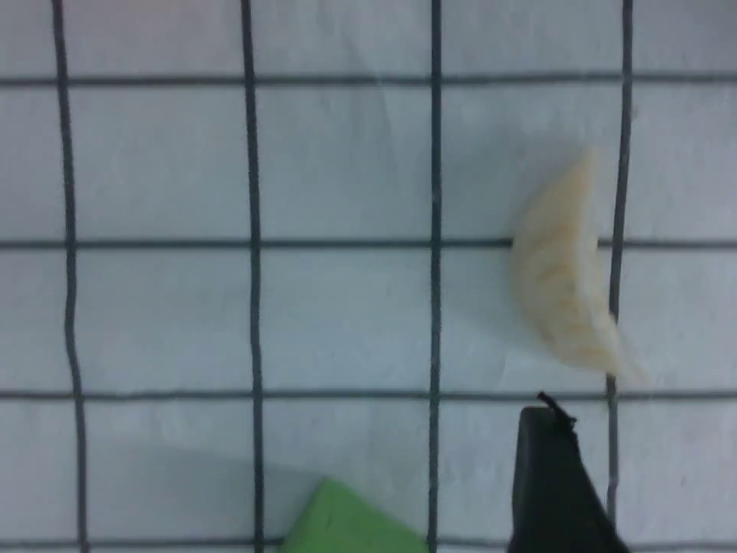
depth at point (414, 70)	6.9 in
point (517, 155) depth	7.0 in
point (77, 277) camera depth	7.3 in
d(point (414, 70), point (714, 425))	4.8 in
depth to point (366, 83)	6.9 in
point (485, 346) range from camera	7.2 in
